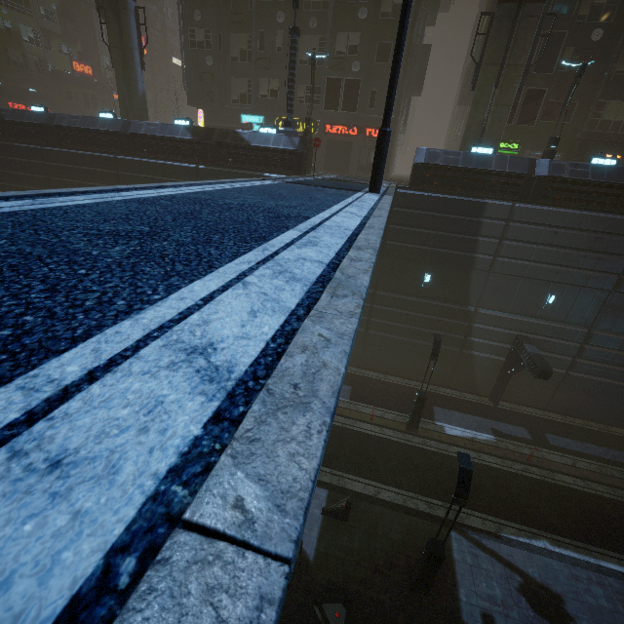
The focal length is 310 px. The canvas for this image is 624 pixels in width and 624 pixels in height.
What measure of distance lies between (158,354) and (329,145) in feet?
97.8

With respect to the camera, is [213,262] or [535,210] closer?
[213,262]

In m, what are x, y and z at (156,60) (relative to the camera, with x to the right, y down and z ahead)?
(-29.80, -48.11, 59.78)

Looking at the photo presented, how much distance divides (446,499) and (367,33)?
2950cm

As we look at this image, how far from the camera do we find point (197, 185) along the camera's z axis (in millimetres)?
7637

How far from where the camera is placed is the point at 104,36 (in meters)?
49.4

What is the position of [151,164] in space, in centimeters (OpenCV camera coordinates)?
(-1018, -938, 1981)

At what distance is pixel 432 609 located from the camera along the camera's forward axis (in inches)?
406

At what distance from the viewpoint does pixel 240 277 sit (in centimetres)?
224

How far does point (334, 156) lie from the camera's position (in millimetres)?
27438

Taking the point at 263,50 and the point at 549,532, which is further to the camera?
the point at 263,50

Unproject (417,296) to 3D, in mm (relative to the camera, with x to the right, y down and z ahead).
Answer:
(6575, -939, 19391)

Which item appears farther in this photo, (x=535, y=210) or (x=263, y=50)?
(x=263, y=50)

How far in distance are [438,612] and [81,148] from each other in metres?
30.7

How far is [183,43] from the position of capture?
25406 mm

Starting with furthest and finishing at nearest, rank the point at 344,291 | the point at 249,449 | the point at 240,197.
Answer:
1. the point at 240,197
2. the point at 344,291
3. the point at 249,449

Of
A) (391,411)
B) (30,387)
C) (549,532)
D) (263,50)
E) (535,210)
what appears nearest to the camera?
(30,387)

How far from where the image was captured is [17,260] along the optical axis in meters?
2.12

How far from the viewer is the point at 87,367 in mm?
1213

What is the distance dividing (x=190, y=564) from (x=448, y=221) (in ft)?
61.5

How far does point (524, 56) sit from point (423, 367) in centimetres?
1834

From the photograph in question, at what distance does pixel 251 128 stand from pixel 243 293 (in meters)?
31.2

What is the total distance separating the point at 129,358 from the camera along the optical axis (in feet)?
4.22
